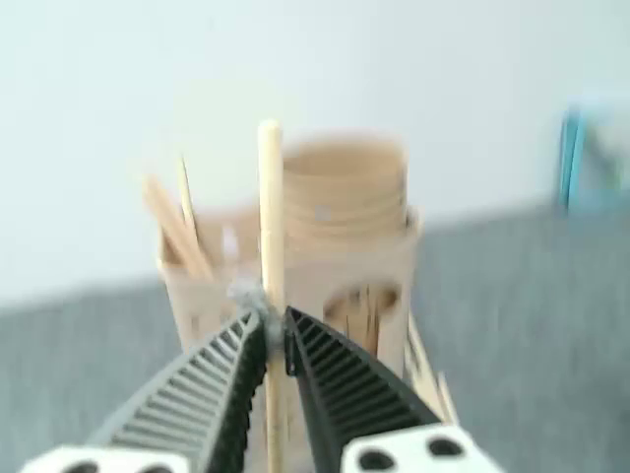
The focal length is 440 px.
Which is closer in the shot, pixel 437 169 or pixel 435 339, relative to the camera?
pixel 435 339

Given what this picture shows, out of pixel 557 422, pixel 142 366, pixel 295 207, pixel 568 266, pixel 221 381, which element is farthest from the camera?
pixel 568 266

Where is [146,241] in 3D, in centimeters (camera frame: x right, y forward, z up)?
(-18.7, 49.9, -0.5)

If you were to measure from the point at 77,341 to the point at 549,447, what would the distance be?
0.407 metres

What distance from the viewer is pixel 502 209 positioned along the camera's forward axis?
2.041 feet

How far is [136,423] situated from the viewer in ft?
0.270

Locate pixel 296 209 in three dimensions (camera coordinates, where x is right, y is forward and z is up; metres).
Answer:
(-0.008, 0.230, 0.015)

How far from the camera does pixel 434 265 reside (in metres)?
0.508

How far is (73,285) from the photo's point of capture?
498mm

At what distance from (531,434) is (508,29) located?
0.422 meters

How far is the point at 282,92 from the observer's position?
465 millimetres

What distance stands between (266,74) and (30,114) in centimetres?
22.3

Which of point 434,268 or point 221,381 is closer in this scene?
point 221,381

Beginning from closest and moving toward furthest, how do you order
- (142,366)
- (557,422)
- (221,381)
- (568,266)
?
(221,381)
(557,422)
(142,366)
(568,266)

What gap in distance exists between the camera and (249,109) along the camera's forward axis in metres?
0.464

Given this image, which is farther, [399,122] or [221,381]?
[399,122]

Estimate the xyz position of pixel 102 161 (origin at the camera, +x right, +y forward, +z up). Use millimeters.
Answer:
(-211, 447, 77)

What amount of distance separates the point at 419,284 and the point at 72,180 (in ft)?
1.224

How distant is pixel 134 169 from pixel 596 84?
0.572 meters

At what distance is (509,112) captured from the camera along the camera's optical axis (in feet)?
1.822

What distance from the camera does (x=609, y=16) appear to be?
530mm

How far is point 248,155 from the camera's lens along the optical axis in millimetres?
486

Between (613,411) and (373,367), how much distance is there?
1.082 ft
